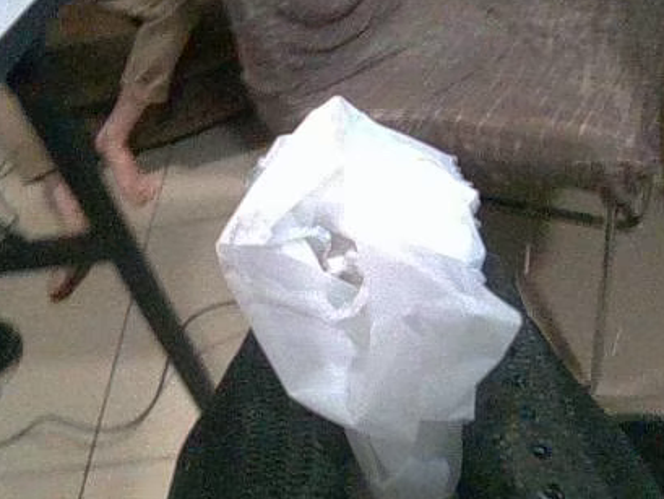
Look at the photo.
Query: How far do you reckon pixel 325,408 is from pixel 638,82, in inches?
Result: 29.0
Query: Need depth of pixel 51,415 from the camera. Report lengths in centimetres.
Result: 99.6
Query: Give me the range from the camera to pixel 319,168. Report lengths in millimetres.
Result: 70
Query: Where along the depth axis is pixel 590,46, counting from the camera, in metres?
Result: 0.755
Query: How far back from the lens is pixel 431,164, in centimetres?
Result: 7.6
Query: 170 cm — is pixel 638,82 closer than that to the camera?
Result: Yes
